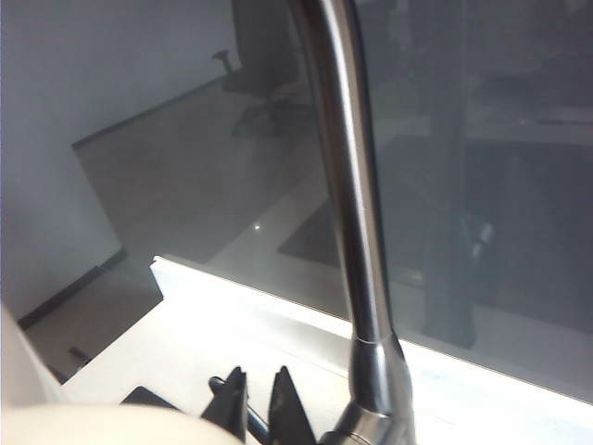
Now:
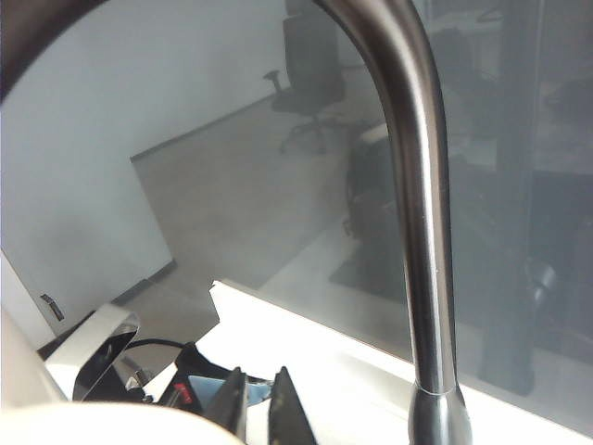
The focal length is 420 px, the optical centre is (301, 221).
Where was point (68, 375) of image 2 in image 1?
out of view
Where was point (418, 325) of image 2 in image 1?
[351, 273]
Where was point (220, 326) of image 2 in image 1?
[163, 304]
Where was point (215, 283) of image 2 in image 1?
[156, 258]
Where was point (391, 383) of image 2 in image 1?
[337, 346]
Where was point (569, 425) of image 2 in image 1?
[508, 374]
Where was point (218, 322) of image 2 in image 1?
[161, 299]
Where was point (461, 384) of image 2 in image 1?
[403, 339]
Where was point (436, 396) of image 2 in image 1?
[373, 344]
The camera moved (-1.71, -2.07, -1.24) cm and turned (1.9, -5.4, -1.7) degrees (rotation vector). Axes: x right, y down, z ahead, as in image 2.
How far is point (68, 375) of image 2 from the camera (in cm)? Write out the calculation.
Same point in image 1: out of view, so can't triangulate
Depth ≈ 24.1 cm
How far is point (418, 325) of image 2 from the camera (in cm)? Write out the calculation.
Same point in image 1: (351, 273)
Lens distortion: small
With the camera's turn undone = (351, 273) rotated by (-1.9, 5.4, 1.7) degrees = (390, 290)
Parallax in y = 290 − 325 = -35 px
Pixels from centre = 290 − 221 = 69 px
Depth = (focal length × move down − pixels from centre × move ahead) ÷ parallax = (420 × (-2.07) − 69 × (-1.24)) ÷ (-35) = (-869.4 − (-85.56)) ÷ (-35) = -783.84 ÷ (-35) = 22.4 cm
